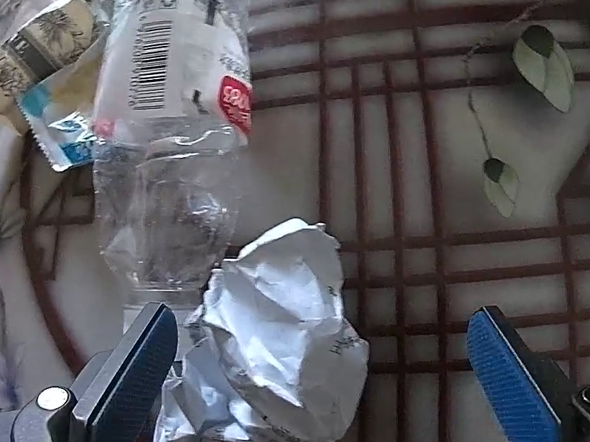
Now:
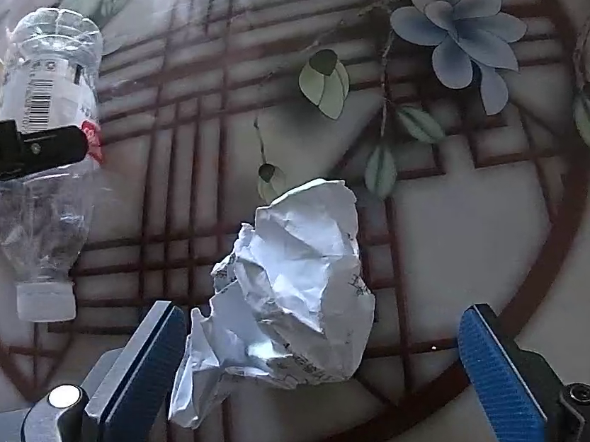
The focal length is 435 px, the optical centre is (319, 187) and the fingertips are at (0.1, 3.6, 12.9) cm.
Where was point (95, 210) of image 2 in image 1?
[243, 201]
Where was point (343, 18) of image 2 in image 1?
out of view
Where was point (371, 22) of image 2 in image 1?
[579, 2]
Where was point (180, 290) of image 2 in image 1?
[385, 315]
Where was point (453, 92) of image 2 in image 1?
out of view
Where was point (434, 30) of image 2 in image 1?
out of view
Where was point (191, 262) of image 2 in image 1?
[400, 280]
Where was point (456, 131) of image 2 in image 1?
out of view
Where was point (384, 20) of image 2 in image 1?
out of view
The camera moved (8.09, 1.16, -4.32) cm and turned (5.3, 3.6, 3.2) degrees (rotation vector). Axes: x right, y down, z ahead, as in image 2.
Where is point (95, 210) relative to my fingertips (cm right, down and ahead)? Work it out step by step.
Same point in image 1: (243, 201)
Lens distortion: too large to triangulate
Depth ≈ 21.9 cm
Right of the camera ≈ -12.5 cm
Down from the camera ≈ 1.3 cm
Offset = (right, down, depth) - fingertips = (-12.5, 1.3, 21.9) - (0.1, 3.6, 12.9) = (-12.6, -2.3, 9.0) cm
Between the fingers? no
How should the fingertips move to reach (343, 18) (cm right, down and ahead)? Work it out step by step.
Same point in image 1: out of view, so can't triangulate
Depth ≈ 23.1 cm
Right of the camera ≈ 1.4 cm
Down from the camera ≈ -9.5 cm
Offset = (right, down, depth) - fingertips = (1.4, -9.5, 23.1) - (0.1, 3.6, 12.9) = (1.3, -13.1, 10.2) cm
Between the fingers? no
